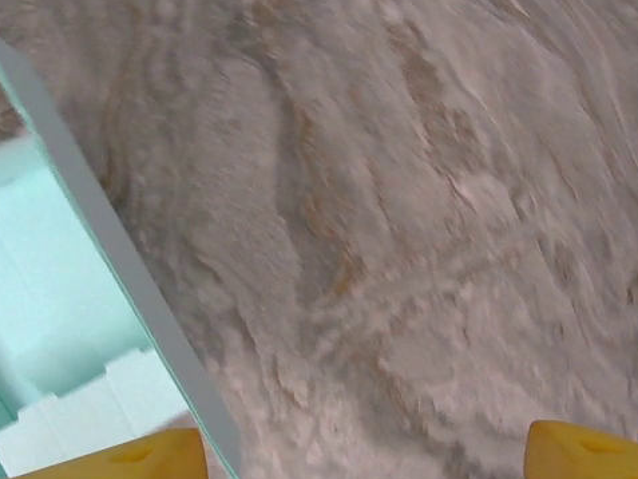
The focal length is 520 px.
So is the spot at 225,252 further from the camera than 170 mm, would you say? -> Yes.
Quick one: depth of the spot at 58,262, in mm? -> 308
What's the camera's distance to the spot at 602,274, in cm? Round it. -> 40
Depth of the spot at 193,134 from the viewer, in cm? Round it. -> 33
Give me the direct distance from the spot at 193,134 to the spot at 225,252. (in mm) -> 75
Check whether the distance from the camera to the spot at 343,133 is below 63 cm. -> Yes.
